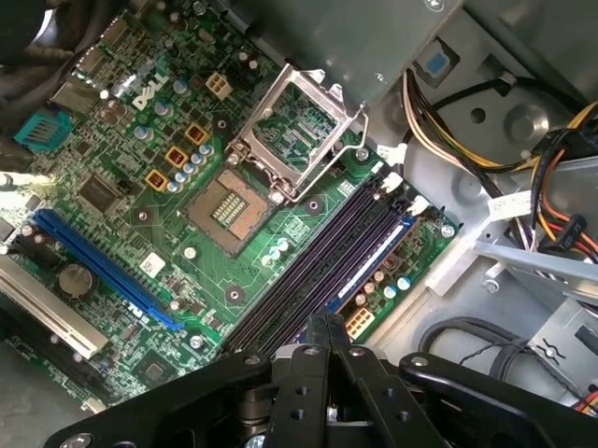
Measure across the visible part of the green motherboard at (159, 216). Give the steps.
True span ≈ 15.4 cm
Opposite edges: (66, 138), (257, 300)
Span in the image = √((257 − 66)² + (300 − 138)²) = 250 px
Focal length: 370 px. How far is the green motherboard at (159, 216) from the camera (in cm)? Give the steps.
Distance from the camera = focal length × true span ÷ span in the image = 370 × 15.4 ÷ 250 = 22.8 cm
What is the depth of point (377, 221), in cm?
22.3
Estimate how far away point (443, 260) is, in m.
0.241
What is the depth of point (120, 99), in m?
0.222
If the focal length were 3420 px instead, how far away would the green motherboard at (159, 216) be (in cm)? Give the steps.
Distance from the camera = focal length × true span ÷ span in the image = 3420 × 15.4 ÷ 250 = 210.7 cm
